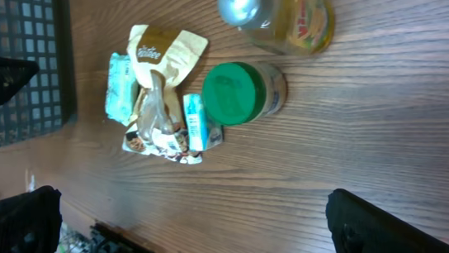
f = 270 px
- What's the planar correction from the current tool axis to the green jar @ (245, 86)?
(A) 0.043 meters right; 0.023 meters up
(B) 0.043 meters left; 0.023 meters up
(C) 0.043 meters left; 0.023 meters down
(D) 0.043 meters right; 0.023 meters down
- D
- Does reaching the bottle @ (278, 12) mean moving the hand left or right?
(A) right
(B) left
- A
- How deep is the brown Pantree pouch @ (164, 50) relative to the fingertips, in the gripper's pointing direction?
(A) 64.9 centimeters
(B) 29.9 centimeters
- B
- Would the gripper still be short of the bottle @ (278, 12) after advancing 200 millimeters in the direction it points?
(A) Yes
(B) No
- B
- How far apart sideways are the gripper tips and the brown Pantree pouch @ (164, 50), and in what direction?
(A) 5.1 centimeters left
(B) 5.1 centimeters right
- A
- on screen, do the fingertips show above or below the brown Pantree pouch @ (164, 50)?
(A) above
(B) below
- B
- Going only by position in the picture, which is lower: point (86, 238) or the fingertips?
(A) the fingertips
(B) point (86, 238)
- B
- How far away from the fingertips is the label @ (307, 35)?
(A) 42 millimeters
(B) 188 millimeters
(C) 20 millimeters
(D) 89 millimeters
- B
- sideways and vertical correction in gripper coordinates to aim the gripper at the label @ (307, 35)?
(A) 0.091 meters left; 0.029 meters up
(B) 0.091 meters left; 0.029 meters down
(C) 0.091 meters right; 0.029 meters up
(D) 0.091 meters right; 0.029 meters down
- C
